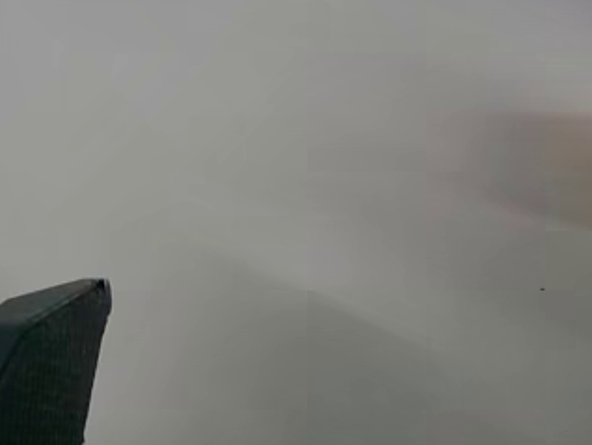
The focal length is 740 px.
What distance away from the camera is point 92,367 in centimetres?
9.7

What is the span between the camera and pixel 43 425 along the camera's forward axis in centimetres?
7.6

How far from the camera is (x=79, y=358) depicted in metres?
0.089

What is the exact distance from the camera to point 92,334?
97 millimetres

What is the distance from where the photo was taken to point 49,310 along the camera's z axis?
81 millimetres

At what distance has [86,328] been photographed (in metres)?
0.093
